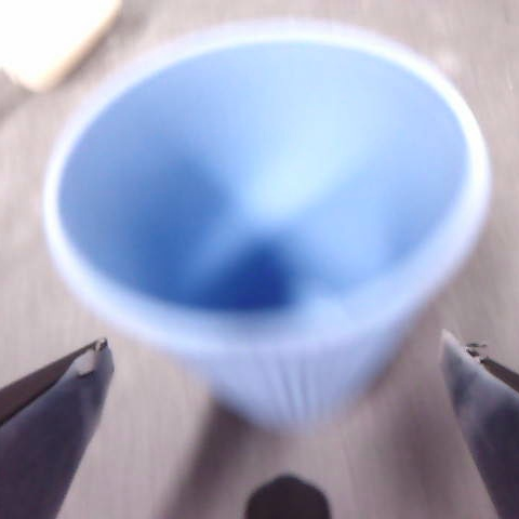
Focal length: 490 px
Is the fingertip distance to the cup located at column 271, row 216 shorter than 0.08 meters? yep
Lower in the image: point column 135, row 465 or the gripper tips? point column 135, row 465
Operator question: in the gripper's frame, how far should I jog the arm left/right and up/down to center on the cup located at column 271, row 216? left: 0.002 meters, up: 0.030 meters
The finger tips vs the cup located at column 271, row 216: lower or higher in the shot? lower
